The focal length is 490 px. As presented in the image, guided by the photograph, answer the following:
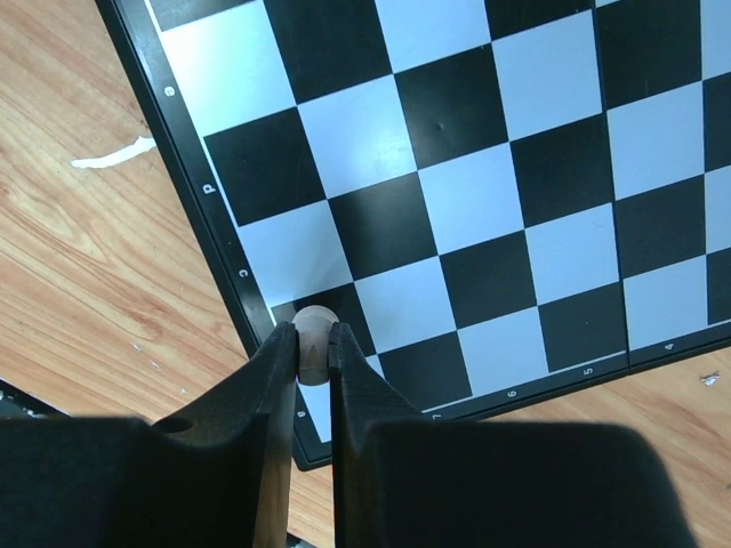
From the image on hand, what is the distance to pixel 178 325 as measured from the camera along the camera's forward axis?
19.3 centimetres

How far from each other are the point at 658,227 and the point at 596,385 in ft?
0.225

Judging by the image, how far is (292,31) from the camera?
0.146 metres

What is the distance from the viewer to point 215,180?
0.159 metres

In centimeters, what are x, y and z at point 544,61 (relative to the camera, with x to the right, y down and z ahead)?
(5.6, -6.7, 15.8)

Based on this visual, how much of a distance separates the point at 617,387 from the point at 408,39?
177 mm

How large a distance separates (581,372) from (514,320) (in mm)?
41

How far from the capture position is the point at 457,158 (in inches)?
6.51

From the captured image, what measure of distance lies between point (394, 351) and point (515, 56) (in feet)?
0.360

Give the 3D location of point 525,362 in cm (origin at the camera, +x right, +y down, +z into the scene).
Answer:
(6.3, 3.5, 20.0)

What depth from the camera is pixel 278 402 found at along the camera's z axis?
88 millimetres

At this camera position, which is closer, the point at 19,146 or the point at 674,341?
the point at 19,146

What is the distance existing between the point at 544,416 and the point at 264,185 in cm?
16.3

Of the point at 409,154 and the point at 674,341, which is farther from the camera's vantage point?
the point at 674,341

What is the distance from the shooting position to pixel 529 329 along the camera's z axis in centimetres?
19.4

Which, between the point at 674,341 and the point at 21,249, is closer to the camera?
the point at 21,249

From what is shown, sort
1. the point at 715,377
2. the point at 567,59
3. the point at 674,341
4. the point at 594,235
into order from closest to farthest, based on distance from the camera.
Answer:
the point at 567,59
the point at 594,235
the point at 674,341
the point at 715,377

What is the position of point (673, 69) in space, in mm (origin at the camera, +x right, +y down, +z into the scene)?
(99, -66, 163)

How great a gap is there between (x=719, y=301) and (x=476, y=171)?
114 mm

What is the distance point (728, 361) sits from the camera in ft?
0.753

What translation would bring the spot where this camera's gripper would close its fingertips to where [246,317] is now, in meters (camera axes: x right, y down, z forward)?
(-0.028, -0.003, 0.029)

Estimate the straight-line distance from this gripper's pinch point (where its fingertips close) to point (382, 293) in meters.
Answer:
0.040

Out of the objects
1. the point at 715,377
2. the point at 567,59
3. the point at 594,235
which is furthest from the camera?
the point at 715,377

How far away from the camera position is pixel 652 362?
207mm

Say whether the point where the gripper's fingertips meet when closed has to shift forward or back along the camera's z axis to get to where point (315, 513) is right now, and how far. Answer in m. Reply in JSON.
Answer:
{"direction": "back", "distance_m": 0.092}

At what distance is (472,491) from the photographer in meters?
0.031

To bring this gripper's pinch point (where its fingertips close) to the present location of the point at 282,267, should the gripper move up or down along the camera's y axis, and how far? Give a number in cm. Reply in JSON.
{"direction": "up", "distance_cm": 2.1}
